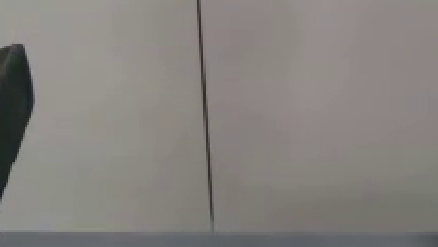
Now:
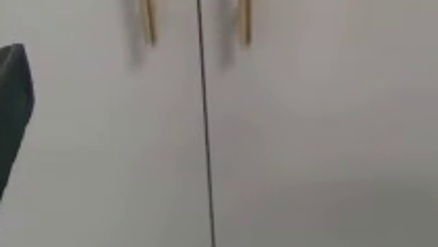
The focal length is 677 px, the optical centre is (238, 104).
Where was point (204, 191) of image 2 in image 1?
[195, 75]
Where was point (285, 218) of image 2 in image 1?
[289, 111]
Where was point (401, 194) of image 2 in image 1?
[425, 78]
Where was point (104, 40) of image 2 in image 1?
out of view
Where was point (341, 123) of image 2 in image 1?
out of view
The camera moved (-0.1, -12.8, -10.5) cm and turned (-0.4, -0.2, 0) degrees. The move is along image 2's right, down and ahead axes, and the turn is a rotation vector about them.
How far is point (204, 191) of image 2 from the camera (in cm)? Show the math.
In image 1: (195, 75)
Lens distortion: small
With the camera's turn undone = (195, 75) rotated by (0.4, 0.2, 0) degrees = (197, 70)
Disparity in y = 70 - 191 = -121 px
Pixels from centre = 70 - 104 = -34 px
Depth = (focal length * move down - pixels from centre * move ahead) / disparity = (677 * (-12.8) - (-34) * (-10.5)) / (-121) = (-8665.6 - 357) / (-121) = -9022.6 / (-121) = 74.6 cm
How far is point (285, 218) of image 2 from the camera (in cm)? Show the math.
In image 1: (289, 111)
Lens distortion: small
With the camera's turn undone = (289, 111) rotated by (0.4, 0.2, 0) degrees = (291, 106)
Disparity in y = 106 - 218 = -112 px
Pixels from centre = 106 - 104 = 2 px
Depth = (focal length * move down - pixels from centre * move ahead) / disparity = (677 * (-12.8) - 2 * (-10.5)) / (-112) = (-8665.6 - (-21)) / (-112) = -8644.6 / (-112) = 77.2 cm
